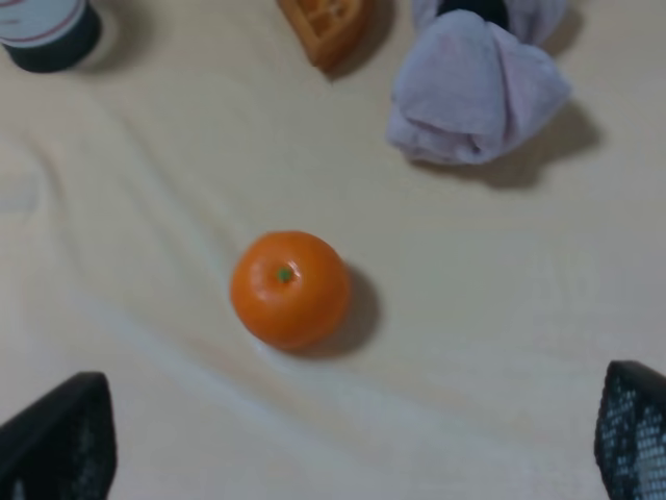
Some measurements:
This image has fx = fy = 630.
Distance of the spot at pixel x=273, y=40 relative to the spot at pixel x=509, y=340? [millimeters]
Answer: Looks like 305 millimeters.
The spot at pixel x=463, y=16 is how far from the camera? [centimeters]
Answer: 42.5 centimeters, roughly.
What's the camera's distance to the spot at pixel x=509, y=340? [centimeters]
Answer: Roughly 41.2 centimeters from the viewpoint.
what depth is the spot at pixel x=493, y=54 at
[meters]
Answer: Close to 0.418 meters.
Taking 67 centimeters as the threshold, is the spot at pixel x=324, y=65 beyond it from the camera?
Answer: no
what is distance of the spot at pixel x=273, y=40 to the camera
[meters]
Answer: I'd estimate 0.525 meters.
